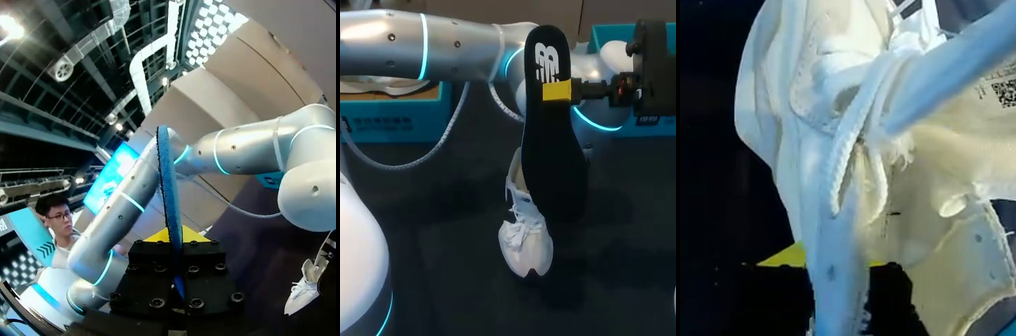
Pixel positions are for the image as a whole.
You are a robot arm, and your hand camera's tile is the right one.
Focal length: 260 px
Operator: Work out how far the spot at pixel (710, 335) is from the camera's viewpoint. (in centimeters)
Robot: 12.4
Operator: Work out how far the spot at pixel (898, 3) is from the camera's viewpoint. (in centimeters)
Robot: 19.6
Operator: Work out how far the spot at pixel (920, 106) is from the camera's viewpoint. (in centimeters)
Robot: 6.4
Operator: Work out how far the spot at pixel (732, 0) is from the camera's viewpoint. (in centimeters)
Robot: 13.3
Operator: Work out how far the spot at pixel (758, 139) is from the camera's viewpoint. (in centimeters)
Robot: 11.7
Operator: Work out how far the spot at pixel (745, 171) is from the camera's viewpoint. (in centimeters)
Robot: 14.0
